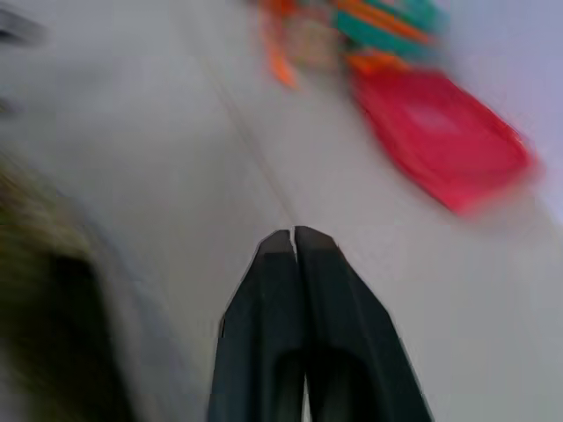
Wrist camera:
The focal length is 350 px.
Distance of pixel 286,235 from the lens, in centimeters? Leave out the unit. 9
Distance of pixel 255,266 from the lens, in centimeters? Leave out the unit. 7
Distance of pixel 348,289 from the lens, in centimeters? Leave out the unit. 7
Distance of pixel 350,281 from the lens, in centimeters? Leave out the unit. 7
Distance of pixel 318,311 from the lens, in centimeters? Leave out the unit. 6
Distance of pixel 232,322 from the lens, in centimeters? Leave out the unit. 6
